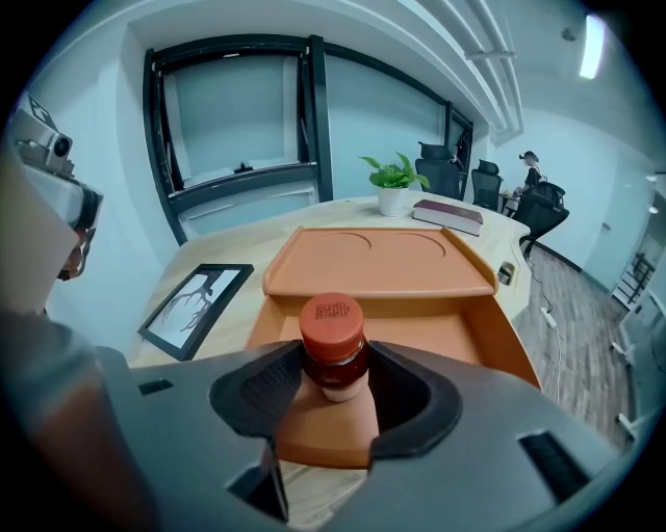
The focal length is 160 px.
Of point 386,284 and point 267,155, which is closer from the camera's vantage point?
point 386,284

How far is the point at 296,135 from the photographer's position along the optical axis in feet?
2.910

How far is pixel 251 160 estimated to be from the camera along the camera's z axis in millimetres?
842

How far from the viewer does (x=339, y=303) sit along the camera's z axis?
3.57 inches

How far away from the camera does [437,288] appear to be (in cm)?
13.6

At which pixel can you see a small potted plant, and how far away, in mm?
(393, 174), 436 mm

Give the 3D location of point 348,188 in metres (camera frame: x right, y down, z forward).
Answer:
(0.107, -0.605, 1.171)

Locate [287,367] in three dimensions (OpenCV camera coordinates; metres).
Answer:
(-0.029, 0.063, 0.085)

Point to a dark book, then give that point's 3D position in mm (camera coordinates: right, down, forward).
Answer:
[446, 216], at (349, -150, 418)

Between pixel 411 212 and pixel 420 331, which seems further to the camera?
pixel 411 212

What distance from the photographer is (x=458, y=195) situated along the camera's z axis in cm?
117.7

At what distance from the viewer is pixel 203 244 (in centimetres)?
44.4

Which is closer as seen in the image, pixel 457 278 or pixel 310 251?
pixel 457 278

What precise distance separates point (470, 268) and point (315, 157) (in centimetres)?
100.4

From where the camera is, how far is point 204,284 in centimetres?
25.3

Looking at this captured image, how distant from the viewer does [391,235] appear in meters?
0.229

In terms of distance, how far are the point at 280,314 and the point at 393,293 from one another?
127 millimetres

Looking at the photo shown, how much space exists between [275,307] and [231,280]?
158mm

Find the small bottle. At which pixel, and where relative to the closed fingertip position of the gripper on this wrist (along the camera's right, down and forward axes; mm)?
(334, 336), offset (7, -17, -31)

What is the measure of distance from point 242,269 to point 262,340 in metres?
0.194
